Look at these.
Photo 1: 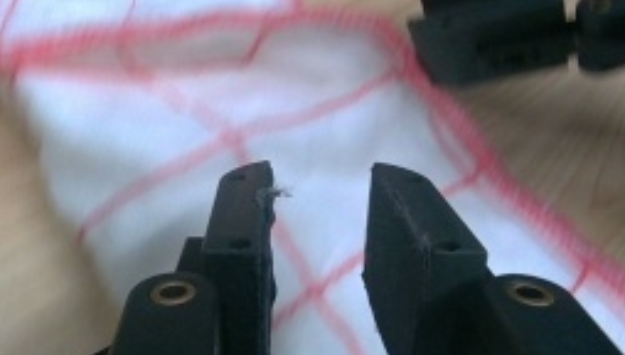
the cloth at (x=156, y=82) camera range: 17.7 cm
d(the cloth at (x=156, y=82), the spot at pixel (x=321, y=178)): 6.4 cm
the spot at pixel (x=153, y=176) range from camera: 15.4 cm
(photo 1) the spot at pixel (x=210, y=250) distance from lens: 7.0 cm
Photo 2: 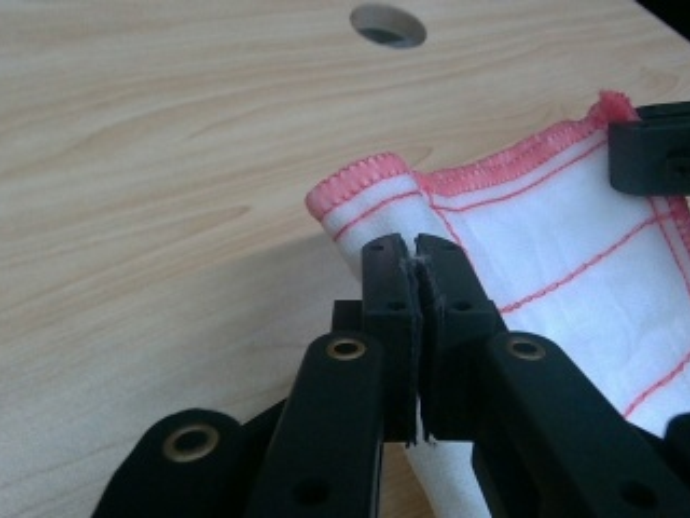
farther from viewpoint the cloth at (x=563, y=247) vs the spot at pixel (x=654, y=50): the spot at pixel (x=654, y=50)
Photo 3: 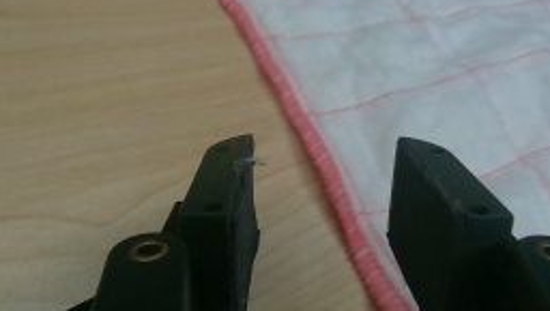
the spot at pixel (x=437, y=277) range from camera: 7.7 cm
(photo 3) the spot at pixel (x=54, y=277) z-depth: 12.9 cm
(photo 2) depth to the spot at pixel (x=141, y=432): 14.1 cm
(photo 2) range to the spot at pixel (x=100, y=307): 16.1 cm
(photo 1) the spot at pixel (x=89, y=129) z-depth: 15.6 cm
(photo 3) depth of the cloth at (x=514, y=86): 21.2 cm
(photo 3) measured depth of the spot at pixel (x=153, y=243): 7.0 cm
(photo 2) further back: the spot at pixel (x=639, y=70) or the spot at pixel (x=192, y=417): the spot at pixel (x=639, y=70)
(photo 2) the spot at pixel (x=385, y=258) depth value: 9.3 cm
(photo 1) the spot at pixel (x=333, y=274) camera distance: 15.3 cm
